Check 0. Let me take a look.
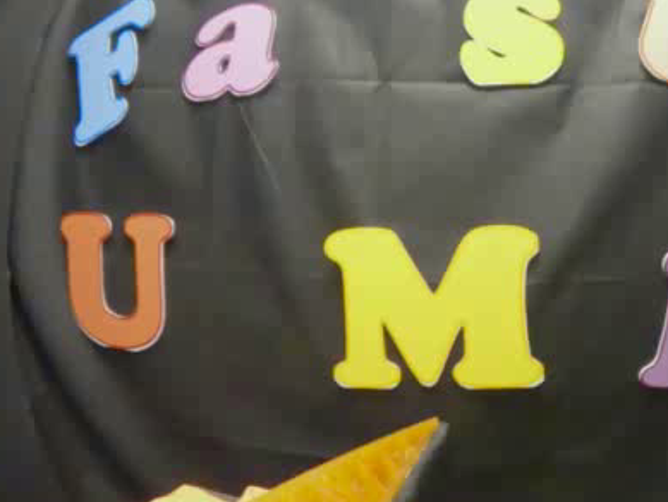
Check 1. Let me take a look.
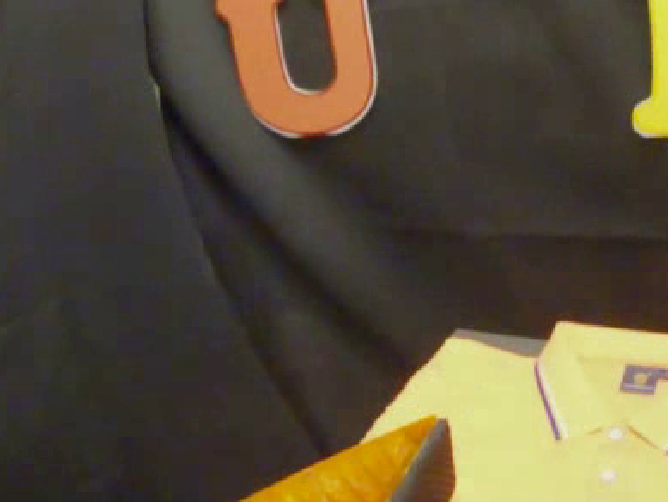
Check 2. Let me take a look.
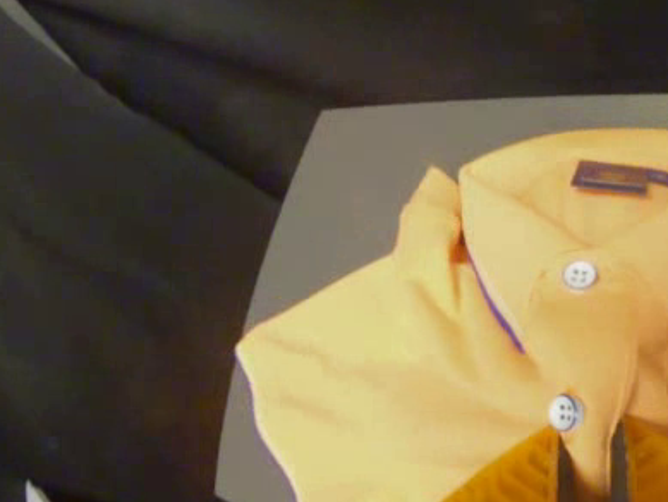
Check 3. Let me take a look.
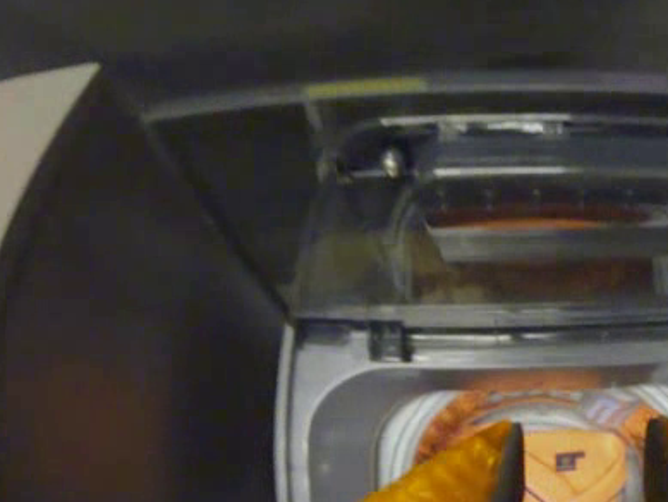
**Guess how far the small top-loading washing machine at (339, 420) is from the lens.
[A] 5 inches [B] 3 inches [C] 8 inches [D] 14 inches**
D

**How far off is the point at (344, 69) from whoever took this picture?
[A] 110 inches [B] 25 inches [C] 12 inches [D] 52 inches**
B

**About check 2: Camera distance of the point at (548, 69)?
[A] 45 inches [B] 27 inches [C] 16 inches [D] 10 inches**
B

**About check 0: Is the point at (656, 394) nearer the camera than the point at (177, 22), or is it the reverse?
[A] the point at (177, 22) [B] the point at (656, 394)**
B

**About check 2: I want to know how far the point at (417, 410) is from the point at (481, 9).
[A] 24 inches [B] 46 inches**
A

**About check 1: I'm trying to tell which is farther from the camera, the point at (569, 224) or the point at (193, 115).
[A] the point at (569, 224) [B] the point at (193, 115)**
B

